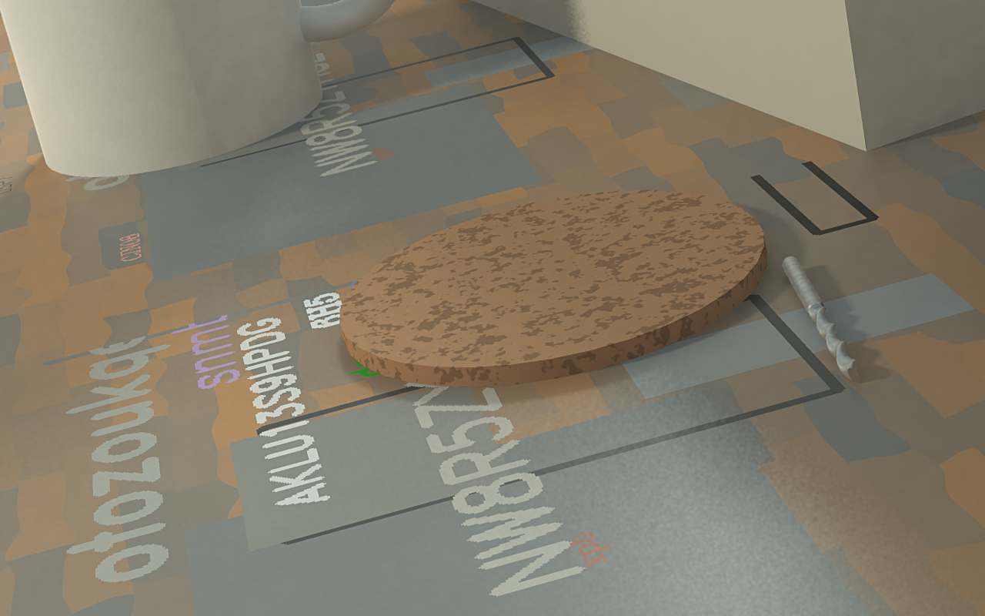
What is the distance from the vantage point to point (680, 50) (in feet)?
1.737

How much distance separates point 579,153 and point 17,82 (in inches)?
10.18

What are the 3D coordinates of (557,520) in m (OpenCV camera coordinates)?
(0.010, 0.034, 0.331)

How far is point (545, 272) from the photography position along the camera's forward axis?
42.0cm

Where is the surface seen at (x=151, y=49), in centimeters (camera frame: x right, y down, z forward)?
(-8.9, -6.7, 54.4)

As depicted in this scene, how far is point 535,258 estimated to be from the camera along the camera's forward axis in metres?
0.428

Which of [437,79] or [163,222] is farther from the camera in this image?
[437,79]

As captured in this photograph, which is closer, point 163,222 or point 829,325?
point 829,325

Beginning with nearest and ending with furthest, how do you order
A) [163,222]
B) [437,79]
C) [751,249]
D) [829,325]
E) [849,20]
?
[829,325], [751,249], [849,20], [163,222], [437,79]

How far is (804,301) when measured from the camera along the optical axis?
38.4cm

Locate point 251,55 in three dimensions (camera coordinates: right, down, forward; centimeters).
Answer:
(-6.4, -6.7, 55.7)

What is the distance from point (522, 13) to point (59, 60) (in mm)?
144

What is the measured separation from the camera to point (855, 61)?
0.451 m

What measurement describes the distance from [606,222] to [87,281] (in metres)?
0.127

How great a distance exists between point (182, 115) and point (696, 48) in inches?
5.39

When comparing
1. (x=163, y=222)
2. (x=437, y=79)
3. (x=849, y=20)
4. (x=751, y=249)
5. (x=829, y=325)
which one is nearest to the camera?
(x=829, y=325)

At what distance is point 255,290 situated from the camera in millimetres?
456

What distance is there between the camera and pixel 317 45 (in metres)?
0.646

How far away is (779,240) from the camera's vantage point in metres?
0.421

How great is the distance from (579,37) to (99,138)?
136 millimetres

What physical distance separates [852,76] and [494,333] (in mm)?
111

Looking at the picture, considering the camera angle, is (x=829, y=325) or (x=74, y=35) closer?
(x=829, y=325)

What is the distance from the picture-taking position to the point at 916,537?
11.98 inches
